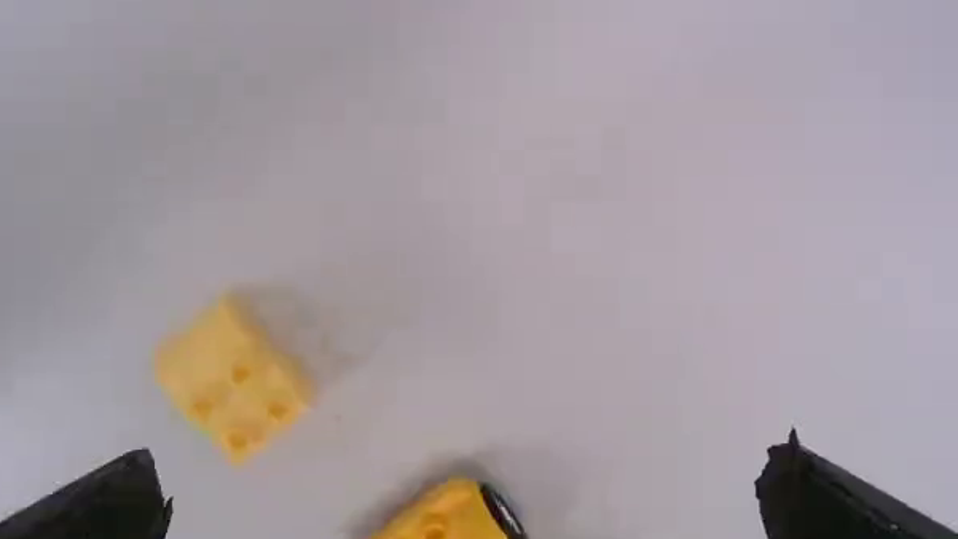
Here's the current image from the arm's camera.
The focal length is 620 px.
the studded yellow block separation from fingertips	126mm
